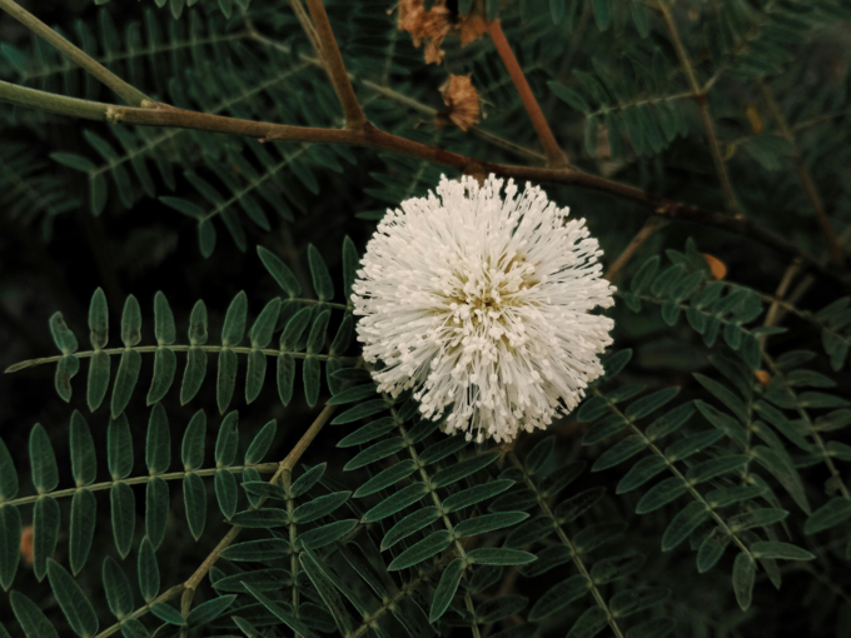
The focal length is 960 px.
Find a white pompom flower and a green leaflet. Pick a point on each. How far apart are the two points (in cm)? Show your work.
White pompom flower: pixel (484, 308), depth ≈ 9.4 cm
Green leaflet: pixel (81, 528), depth ≈ 9.1 cm
Gap across the image ≈ 4.4 cm
Depth gap = 9.4 − 9.1 = 0.3 cm
Distance = √(gap across the image² + depth gap²) = √(4.4² + 0.3²) = 4.4 cm
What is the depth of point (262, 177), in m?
0.12
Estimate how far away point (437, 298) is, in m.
0.09
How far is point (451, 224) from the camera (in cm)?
9.5
